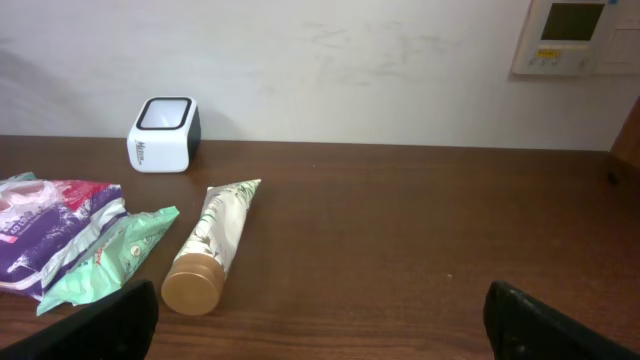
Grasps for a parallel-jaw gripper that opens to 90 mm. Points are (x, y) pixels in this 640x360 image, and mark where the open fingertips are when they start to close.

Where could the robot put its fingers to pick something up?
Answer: [[174, 248], [253, 252]]

